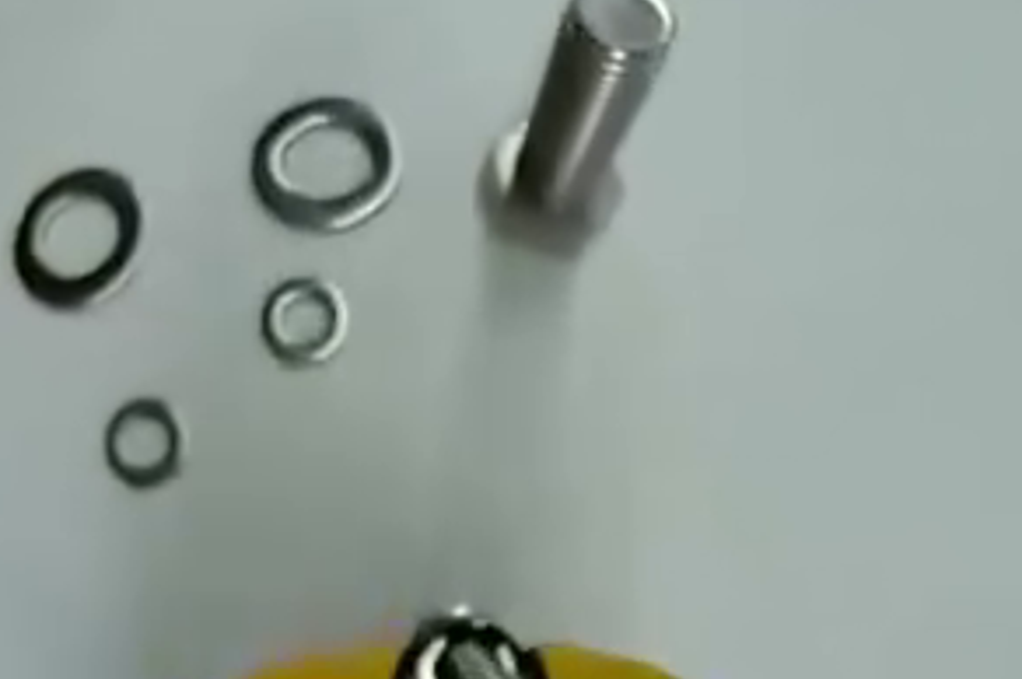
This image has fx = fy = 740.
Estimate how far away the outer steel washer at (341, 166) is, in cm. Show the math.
Actual size ≈ 3.4 cm
Edges: (253, 166), (397, 166)
Size in the image = 397 − 253 = 144 px
Distance = focal length × actual size ÷ size in the image = 740 × 3.4 ÷ 144 = 17.5 cm
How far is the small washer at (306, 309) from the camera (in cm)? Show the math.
Actual size ≈ 1.9 cm
Edges: (306, 278), (306, 365)
Size in the image = 365 − 278 = 87 px
Distance = focal length × actual size ÷ size in the image = 740 × 1.9 ÷ 87 = 16.2 cm
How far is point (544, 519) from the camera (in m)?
0.15
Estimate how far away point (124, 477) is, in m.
0.14
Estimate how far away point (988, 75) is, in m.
0.20
